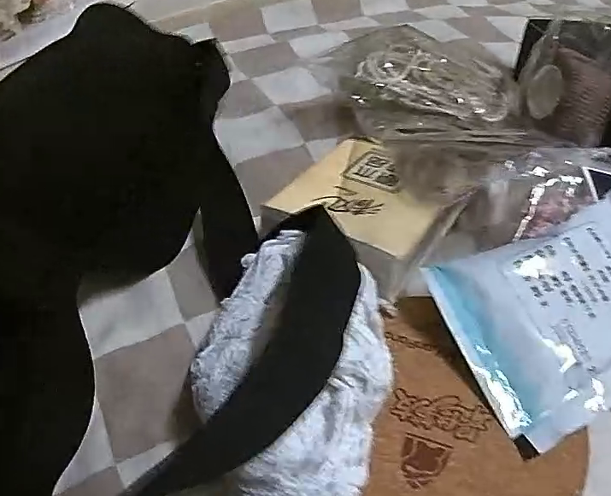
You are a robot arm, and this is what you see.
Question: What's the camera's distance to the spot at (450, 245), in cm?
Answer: around 19.0 cm

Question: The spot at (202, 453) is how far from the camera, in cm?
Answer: around 11.3 cm

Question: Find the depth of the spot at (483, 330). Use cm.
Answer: around 15.3 cm

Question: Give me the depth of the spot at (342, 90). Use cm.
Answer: around 28.0 cm

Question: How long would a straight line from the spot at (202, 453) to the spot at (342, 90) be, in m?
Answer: around 0.218 m

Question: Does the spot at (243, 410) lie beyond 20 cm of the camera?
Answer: no

